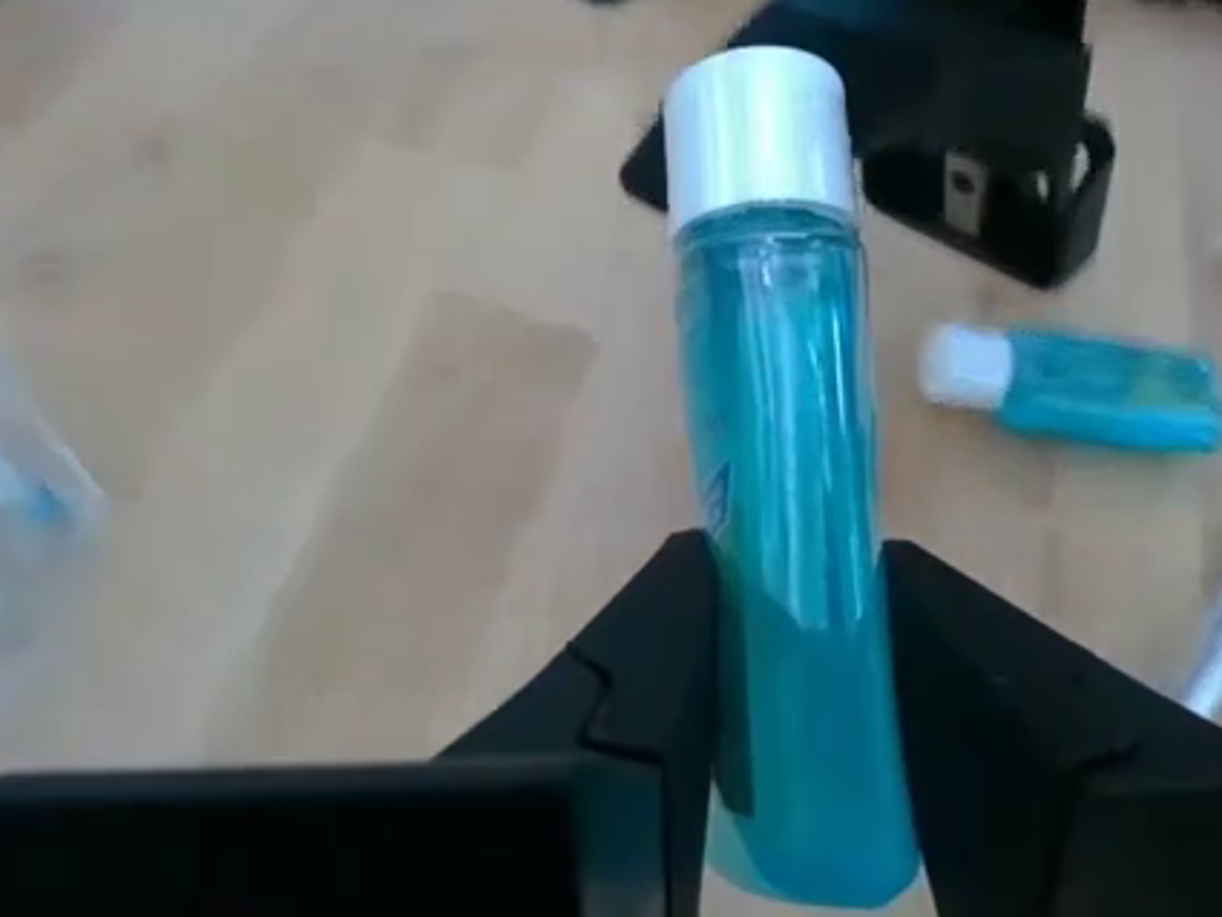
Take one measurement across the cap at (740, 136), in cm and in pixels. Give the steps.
Actual size ≈ 2.1 cm
Edge pixels: (666, 144), (846, 126)
Size in the image = √((846 − 666)² + (144 − 126)²) = 181 px
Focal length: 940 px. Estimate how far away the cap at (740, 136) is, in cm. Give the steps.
Distance = focal length × actual size ÷ size in the image = 940 × 2.1 ÷ 181 = 10.9 cm
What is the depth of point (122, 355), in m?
0.242
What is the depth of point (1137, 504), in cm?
27.4
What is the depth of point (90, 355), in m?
0.241
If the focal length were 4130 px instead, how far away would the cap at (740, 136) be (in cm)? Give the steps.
Distance = focal length × actual size ÷ size in the image = 4130 × 2.1 ÷ 181 = 47.9 cm
